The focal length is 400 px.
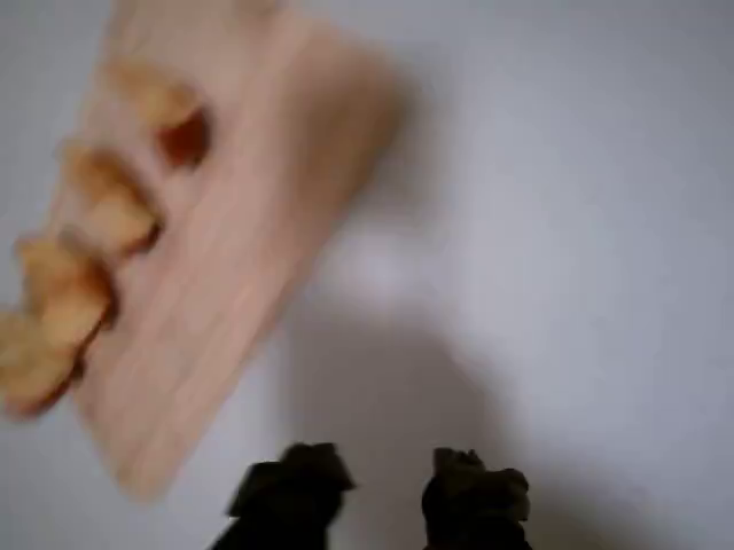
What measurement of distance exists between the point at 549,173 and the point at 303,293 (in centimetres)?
7.3

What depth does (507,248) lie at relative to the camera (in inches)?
3.69

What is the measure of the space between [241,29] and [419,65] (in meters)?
0.068

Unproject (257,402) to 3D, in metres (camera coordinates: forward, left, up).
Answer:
(0.138, 0.027, -0.035)

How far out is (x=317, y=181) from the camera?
12.0 centimetres

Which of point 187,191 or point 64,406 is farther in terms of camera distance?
point 64,406

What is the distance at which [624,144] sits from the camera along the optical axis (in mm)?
81

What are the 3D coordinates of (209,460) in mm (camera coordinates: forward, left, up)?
(152, 48, -61)

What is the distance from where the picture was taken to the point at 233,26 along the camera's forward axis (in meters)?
0.134

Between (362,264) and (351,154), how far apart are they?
32mm

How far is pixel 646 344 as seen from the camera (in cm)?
8.1

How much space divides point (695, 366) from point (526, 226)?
0.042m

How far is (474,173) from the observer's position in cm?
9.7

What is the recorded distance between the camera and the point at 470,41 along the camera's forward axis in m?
0.095

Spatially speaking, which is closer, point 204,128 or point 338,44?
point 338,44

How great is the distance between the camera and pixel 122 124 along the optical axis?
169mm

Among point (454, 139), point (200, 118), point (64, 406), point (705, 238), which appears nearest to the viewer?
point (705, 238)
